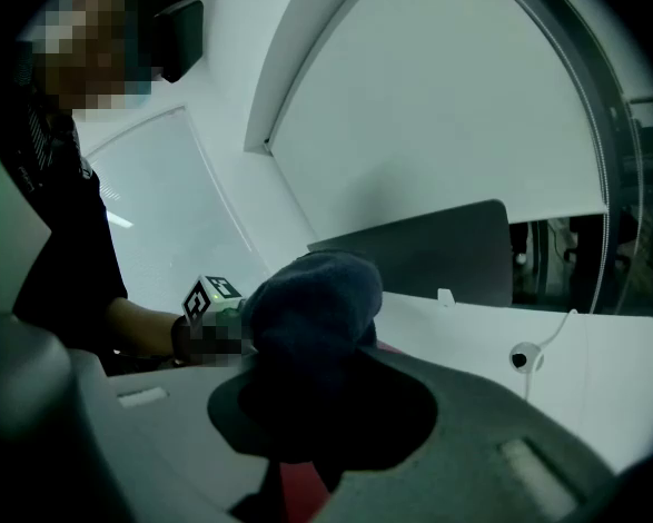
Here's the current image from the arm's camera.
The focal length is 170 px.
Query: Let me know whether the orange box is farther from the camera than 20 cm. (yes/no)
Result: I don't see the orange box anywhere in the frame.
Query: which of the spot at pixel <425, 120> and the spot at pixel <236, 117> does the camera see from farther away
Tell me briefly.
Result: The spot at pixel <236, 117>, by depth.
